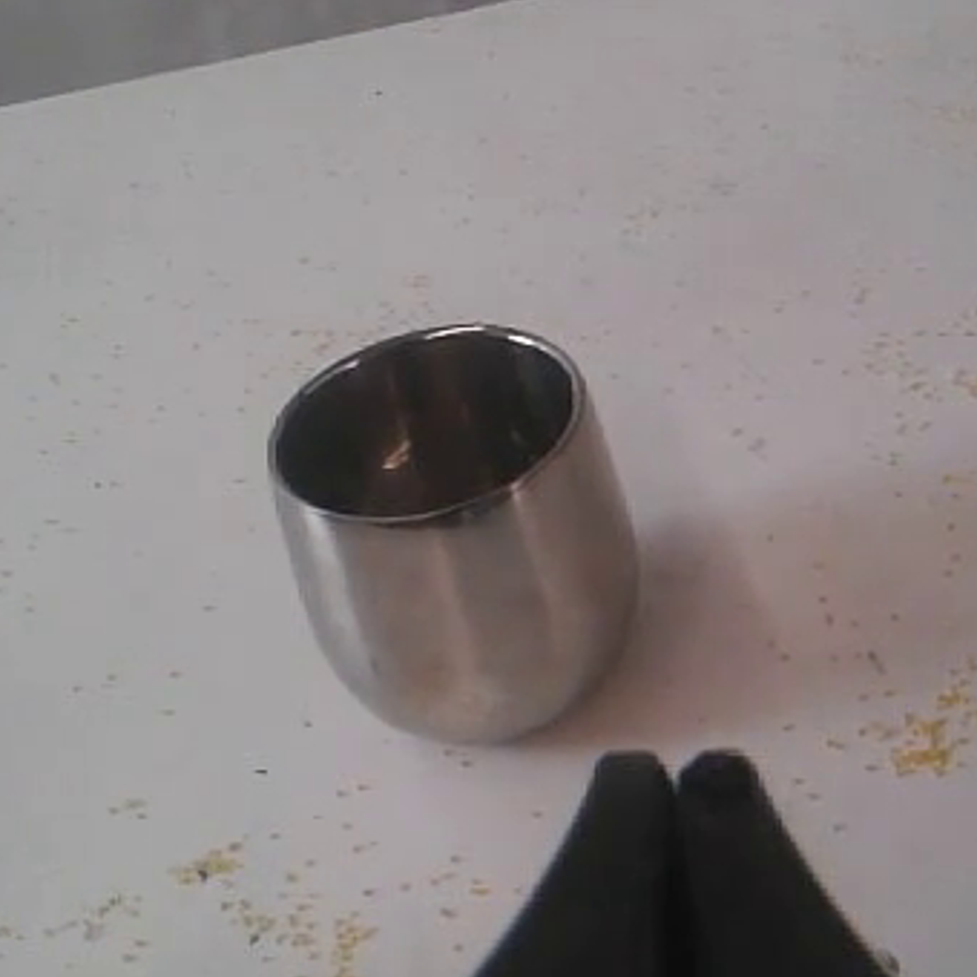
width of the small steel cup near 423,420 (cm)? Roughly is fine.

7

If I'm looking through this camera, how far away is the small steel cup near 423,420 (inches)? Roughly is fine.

13

